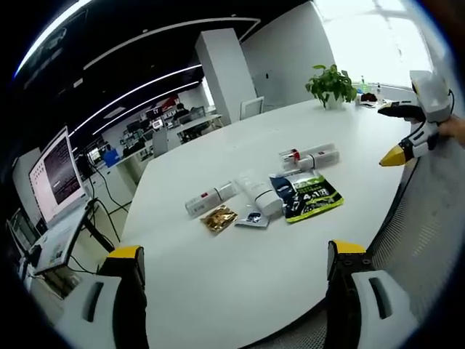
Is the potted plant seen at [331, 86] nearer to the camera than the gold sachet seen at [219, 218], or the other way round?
The gold sachet, I think.
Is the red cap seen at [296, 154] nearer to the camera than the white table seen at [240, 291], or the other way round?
The white table, I think.
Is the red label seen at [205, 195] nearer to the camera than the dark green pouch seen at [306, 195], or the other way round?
The dark green pouch, I think.
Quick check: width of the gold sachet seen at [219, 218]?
About 63 mm, judging by the image.
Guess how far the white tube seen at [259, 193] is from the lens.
About 289 mm from the camera.
